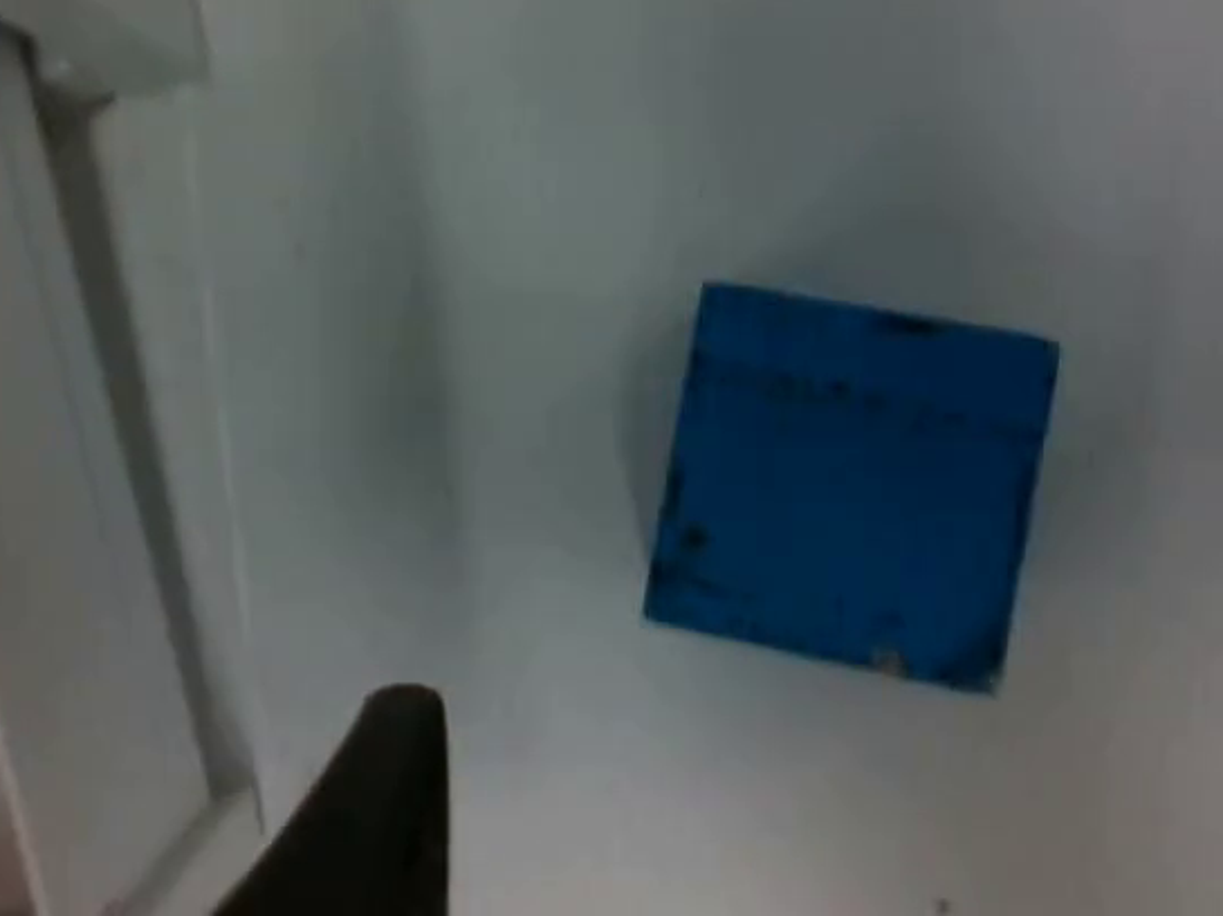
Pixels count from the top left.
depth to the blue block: 20 cm
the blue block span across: 5 cm
